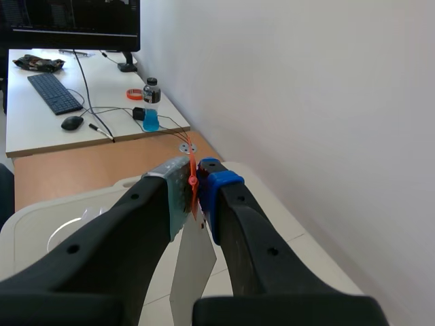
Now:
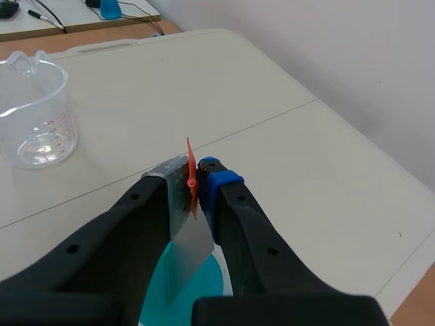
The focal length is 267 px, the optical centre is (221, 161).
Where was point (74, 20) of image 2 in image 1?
[121, 131]
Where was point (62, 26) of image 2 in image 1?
[112, 137]
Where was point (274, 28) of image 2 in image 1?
[279, 156]
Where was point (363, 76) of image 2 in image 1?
[349, 209]
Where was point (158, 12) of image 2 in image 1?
[188, 124]
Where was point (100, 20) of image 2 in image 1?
[142, 131]
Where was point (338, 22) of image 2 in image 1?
[327, 164]
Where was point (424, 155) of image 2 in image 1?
[406, 286]
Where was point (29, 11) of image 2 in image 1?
[90, 125]
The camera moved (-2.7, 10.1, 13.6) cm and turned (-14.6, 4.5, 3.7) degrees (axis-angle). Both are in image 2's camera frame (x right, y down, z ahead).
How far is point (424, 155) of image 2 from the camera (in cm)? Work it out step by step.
Same point in image 1: (406, 286)
Lens distortion: small
Without the rotation = (406, 286) rotated by (14.6, -4.5, -3.7) degrees = (369, 197)
Disparity in x = 369 - 424 = -55 px
Pixels from centre = 369 - 221 = 148 px
Depth = (focal length · move right - pixels from centre · move ahead) / disparity = (267 · (-2.7) - 148 · 13.6) / (-55) = (-720.9 - 2012.8) / (-55) = -2733.7 / (-55) = 49.7 cm
